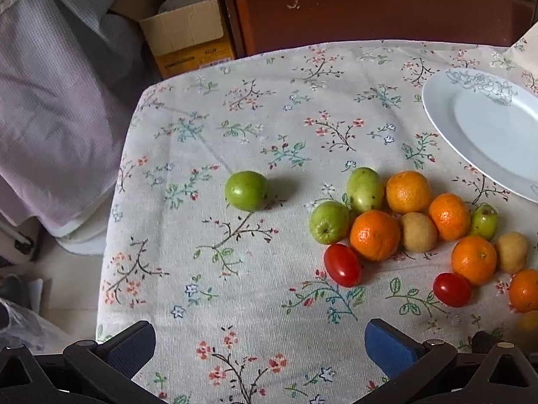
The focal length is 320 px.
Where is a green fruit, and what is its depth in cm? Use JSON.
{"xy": [246, 187], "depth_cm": 21.9}
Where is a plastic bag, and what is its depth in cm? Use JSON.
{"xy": [3, 324], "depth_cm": 41.1}
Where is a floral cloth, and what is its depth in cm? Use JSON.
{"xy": [237, 294], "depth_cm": 20.4}
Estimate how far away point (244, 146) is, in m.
0.28
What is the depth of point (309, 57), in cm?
33.0
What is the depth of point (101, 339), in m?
0.20
